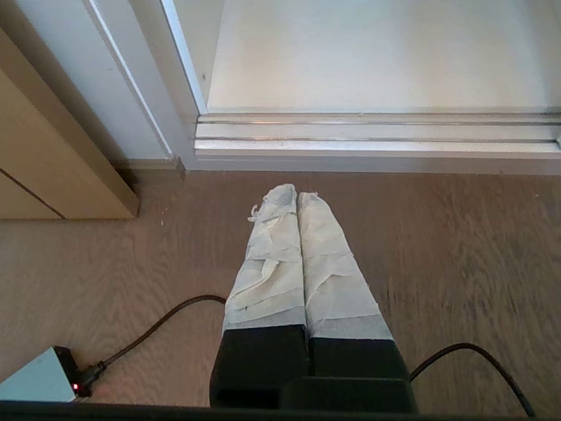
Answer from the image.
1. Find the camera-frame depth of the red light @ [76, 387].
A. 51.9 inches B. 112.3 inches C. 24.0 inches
C. 24.0 inches
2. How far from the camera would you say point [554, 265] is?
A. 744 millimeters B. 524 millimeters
A. 744 millimeters
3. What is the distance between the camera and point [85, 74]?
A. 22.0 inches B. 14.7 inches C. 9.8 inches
A. 22.0 inches
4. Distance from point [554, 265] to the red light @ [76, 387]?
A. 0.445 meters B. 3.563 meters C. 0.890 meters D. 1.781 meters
C. 0.890 meters
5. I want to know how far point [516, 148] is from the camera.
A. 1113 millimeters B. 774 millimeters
B. 774 millimeters
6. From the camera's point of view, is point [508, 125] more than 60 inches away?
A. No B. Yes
A. No
